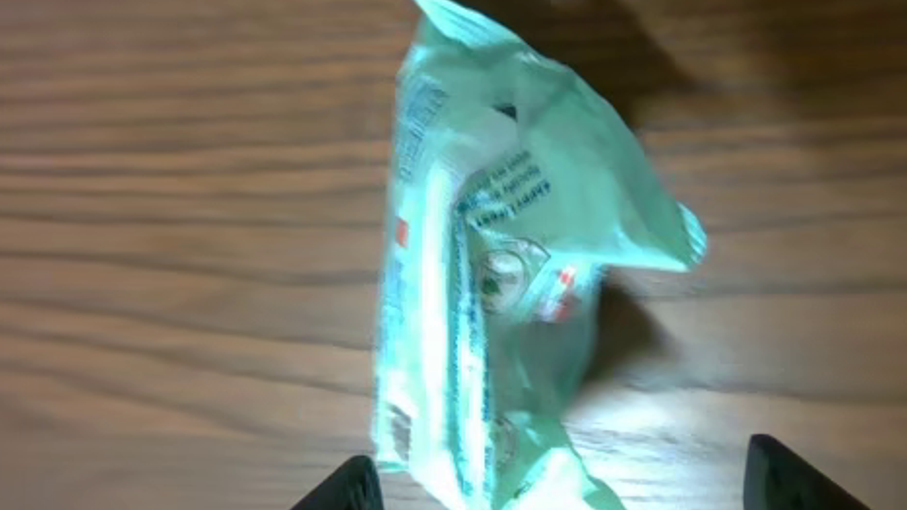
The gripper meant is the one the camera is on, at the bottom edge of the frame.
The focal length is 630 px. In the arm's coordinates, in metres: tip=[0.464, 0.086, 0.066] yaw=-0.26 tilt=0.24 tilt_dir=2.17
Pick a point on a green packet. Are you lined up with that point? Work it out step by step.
Green packet: at (532, 203)
Going straight down, the gripper lands at: (593, 338)
Offset right in the picture: about -0.008 m
Offset up in the picture: about 0.039 m
Picture right, in the arm's axes = (cos(yaw), sin(yaw)) = (cos(-0.26), sin(-0.26)) = (0.966, -0.257)
Picture up, in the arm's axes = (-sin(yaw), cos(yaw)) = (0.257, 0.966)
Move = offset right * picture right + offset up * picture up = -0.008 * (0.966, -0.257) + 0.039 * (0.257, 0.966) = (0.002, 0.040) m
Target = tip + move = (0.464, 0.086) + (0.002, 0.040) = (0.466, 0.126) m
Length of the move = sqrt(0.002^2 + 0.040^2) = 0.040 m
Lined up (within 0.02 m)? 0.040 >= 0.02, so no
